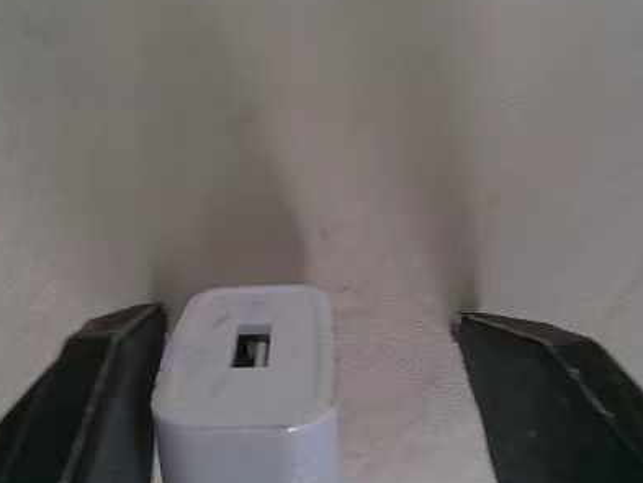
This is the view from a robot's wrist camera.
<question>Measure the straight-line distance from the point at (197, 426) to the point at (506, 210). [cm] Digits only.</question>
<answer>5.7</answer>
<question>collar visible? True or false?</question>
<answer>false</answer>
